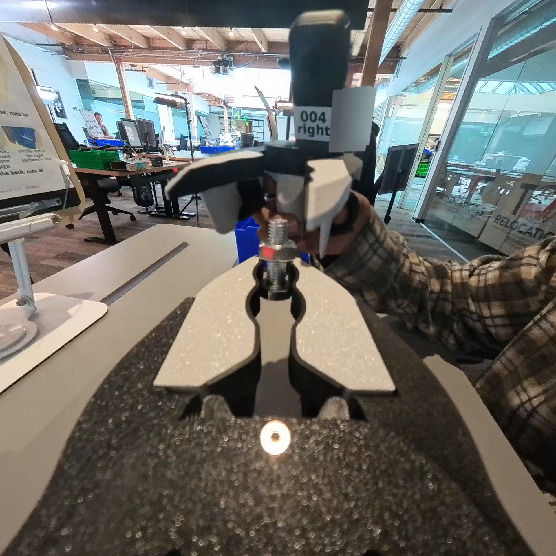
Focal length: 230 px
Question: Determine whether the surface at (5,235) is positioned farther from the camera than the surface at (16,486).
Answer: Yes

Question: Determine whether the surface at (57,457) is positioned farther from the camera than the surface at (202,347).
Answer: Yes

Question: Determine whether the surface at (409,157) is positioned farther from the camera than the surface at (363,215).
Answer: Yes

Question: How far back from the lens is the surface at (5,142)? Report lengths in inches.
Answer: Approximately 11.0 in

